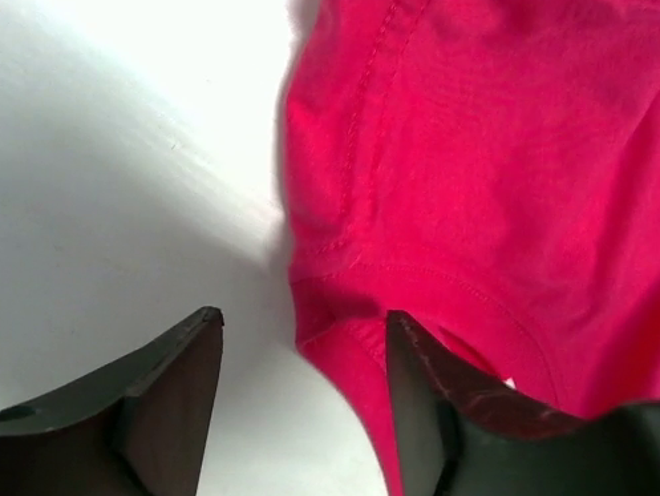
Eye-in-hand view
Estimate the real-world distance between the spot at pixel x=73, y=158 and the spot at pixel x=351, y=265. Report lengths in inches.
3.3 in.
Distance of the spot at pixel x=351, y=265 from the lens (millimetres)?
166 mm.
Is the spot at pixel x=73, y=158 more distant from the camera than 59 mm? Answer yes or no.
Yes.
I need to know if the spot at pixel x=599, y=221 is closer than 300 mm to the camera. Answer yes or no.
Yes.
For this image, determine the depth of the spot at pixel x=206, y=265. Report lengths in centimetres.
15.8 cm.
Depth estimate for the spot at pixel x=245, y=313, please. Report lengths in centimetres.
16.8 cm.
